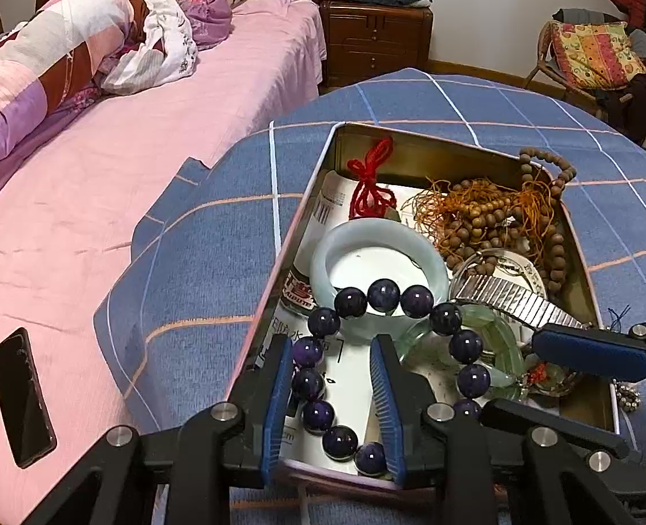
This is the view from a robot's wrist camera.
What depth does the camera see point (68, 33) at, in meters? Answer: 0.505 meters
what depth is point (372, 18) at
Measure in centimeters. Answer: 132.7 centimeters
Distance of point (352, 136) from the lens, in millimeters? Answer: 215 millimeters
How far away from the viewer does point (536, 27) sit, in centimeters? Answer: 147.6 centimeters
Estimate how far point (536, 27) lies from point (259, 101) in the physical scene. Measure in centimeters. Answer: 195.3 centimeters
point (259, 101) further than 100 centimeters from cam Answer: no
